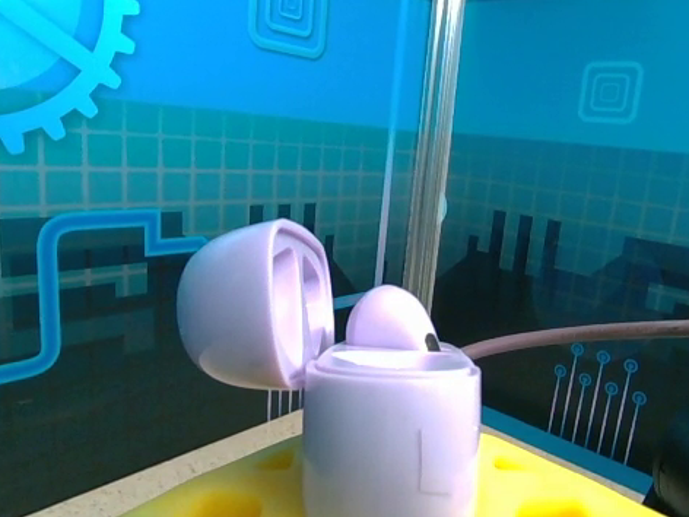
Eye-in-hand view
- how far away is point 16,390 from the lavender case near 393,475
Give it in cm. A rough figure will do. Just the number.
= 58
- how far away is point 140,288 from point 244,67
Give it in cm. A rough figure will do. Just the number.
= 27
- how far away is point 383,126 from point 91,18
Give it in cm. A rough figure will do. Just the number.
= 41
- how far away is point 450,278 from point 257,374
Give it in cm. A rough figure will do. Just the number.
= 83
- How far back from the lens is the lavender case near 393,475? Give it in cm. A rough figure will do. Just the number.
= 6
